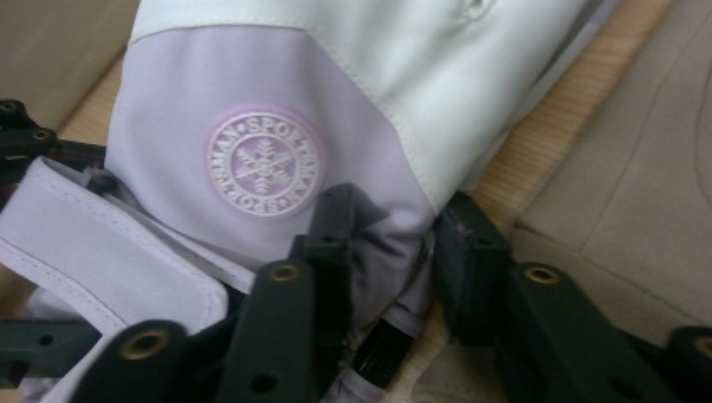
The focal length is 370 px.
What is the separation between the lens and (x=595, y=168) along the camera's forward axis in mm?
105

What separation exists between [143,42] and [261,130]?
0.037 metres

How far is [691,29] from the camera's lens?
4.26 inches

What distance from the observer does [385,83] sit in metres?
0.091

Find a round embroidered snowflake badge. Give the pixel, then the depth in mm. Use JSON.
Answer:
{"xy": [266, 162], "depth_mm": 93}

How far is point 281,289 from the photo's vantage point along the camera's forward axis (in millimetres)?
67

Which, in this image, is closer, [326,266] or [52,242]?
[326,266]

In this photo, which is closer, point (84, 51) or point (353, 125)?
point (353, 125)

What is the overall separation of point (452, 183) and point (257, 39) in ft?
0.193

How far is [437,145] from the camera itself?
92mm

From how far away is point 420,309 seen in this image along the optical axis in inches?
3.64

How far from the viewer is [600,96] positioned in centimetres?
11.2

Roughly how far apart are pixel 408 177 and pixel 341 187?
1.8cm

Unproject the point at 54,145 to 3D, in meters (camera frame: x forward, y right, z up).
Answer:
(0.135, -0.112, 0.021)

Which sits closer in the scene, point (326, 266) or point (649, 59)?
point (326, 266)

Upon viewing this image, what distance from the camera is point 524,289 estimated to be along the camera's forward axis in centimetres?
6.6

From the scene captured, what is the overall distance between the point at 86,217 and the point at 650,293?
148 millimetres

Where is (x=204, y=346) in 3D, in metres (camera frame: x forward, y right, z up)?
(0.061, -0.025, -0.024)
